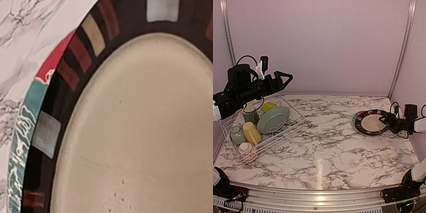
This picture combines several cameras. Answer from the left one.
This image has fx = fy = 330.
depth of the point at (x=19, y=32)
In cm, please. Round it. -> Looks like 35 centimeters.
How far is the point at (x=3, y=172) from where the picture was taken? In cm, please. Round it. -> About 31 centimeters.
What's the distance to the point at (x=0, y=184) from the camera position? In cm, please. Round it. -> Roughly 31 centimeters from the viewpoint.
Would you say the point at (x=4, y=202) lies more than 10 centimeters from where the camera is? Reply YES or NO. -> YES.
